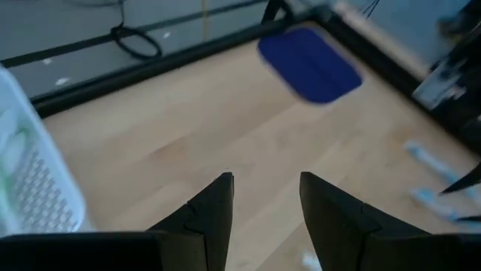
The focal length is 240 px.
wrist-cam TCP alignment to the white basket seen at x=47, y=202 (millimetres): 214 to the left, 93 down
the white basket camera distance (millimetres): 251
